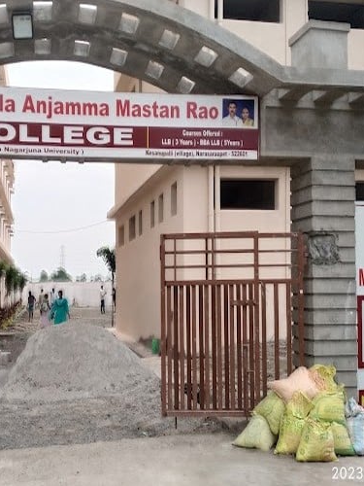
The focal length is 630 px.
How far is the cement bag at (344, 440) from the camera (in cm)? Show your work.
Endpoints: (334, 421), (345, 455)
Real size ≈ 36.6 cm
Size in the image = √((345 − 334)² + (455 − 421)²) = 36 px
Depth = focal length × real size ÷ size in the image = 630 × 36.6 ÷ 36 = 640.5 cm
